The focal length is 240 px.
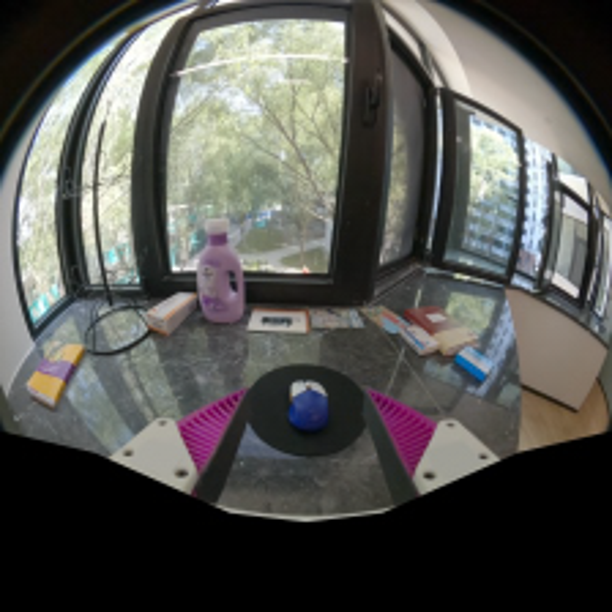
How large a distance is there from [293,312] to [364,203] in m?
0.37

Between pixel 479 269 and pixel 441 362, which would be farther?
pixel 479 269

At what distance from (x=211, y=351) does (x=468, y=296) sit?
1076mm

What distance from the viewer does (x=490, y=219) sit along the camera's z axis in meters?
1.01

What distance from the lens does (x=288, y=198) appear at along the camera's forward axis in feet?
2.10

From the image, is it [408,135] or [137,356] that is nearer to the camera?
[137,356]

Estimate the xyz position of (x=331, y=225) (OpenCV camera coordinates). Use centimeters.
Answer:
(7.6, -23.9, 68.7)

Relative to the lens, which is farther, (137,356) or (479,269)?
(479,269)

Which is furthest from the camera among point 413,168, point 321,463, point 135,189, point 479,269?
point 479,269

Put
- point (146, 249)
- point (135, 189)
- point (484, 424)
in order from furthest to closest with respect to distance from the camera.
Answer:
point (146, 249), point (135, 189), point (484, 424)

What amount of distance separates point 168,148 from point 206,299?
1.610 feet

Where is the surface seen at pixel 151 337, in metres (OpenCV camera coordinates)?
(-0.406, 0.085, 0.528)

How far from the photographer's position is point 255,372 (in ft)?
1.52

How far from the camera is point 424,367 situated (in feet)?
1.65

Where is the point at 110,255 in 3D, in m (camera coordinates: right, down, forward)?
(-0.706, -0.179, 0.624)

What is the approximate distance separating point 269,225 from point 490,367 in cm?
72.9

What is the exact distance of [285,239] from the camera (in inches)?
27.53

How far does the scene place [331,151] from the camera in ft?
1.89

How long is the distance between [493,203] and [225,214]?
1401mm

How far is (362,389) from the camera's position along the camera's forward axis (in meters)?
0.44

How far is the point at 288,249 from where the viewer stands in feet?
2.35

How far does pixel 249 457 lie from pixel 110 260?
32.07 inches

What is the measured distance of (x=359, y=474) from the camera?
0.28 meters
